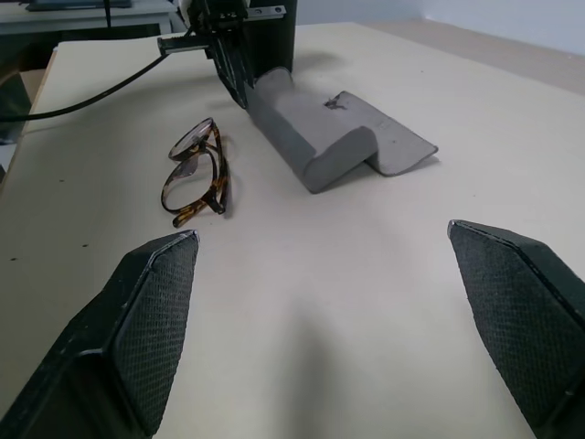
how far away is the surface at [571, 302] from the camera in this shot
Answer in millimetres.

About 60 mm.

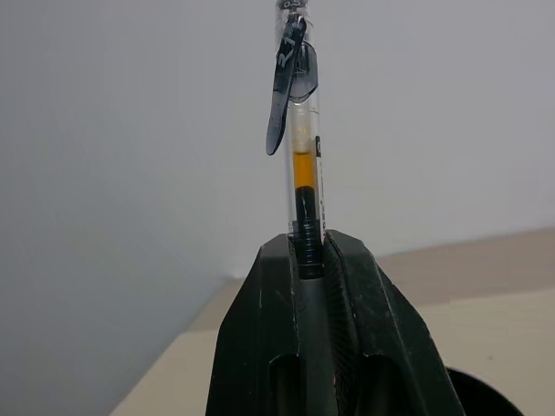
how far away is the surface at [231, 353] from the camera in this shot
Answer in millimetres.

About 60 mm.

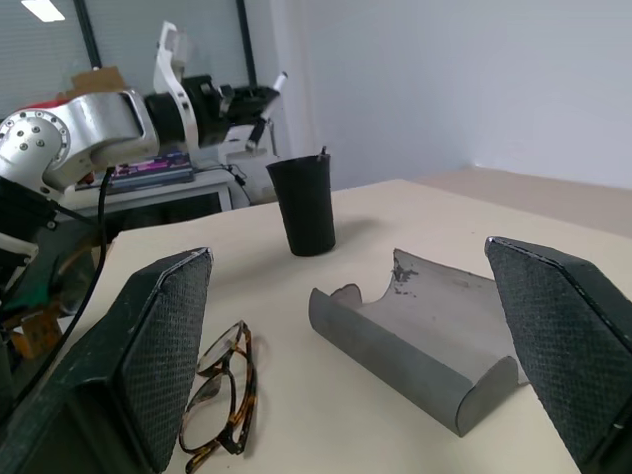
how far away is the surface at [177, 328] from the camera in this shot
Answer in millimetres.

About 75 mm.

